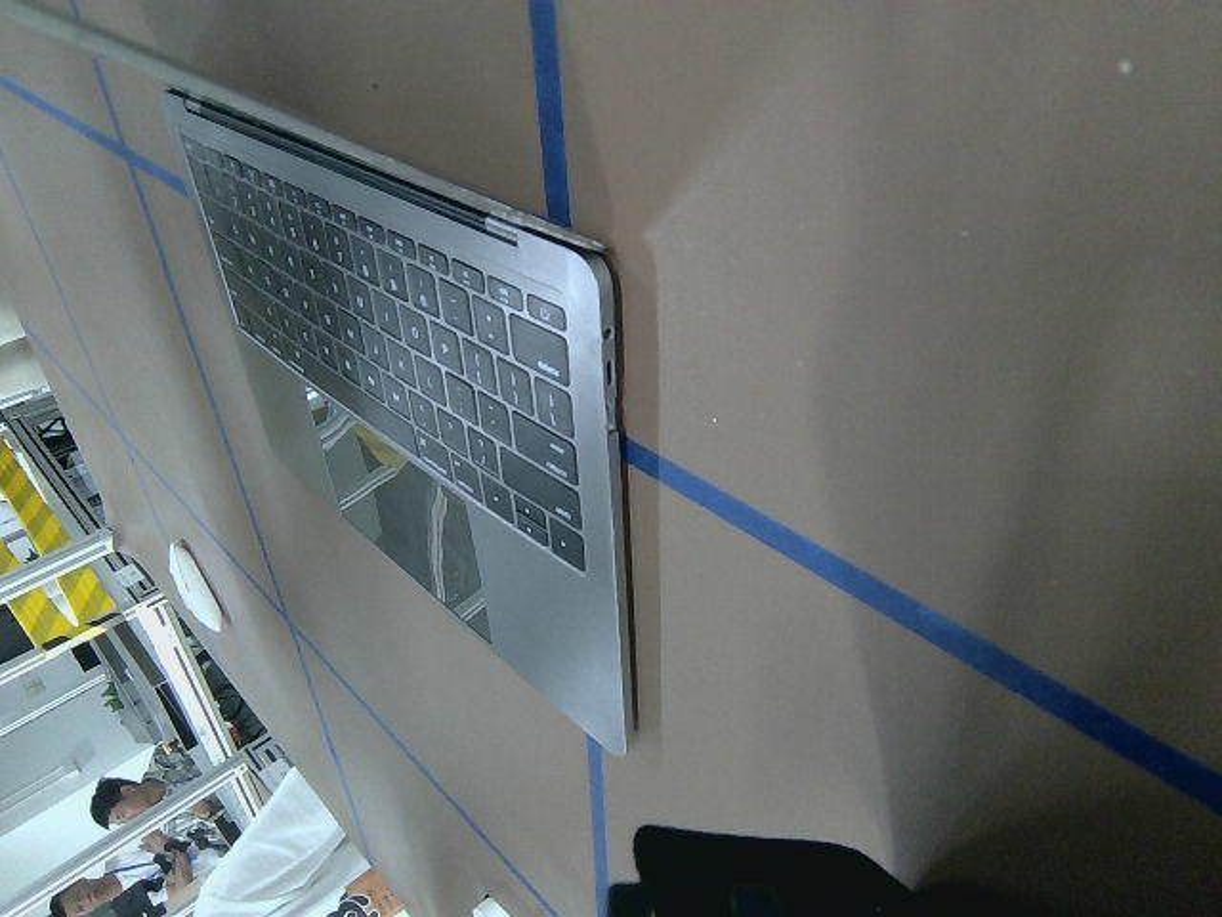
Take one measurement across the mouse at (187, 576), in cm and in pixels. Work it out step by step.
Physical size ≈ 10.9 cm
Endpoints: (172, 545), (214, 631)
Size in pixels = √((214 - 172)² + (631 - 545)²) = 96 px
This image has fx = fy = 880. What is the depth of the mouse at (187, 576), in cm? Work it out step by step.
Depth = focal length · physical size / size in pixels = 880 · 10.9 / 96 = 99.9 cm
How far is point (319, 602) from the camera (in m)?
0.646
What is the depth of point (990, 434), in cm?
17.3
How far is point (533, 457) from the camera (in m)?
0.296
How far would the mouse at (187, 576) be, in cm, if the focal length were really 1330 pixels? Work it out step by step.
Depth = focal length · physical size / size in pixels = 1330 · 10.9 / 96 = 151.0 cm
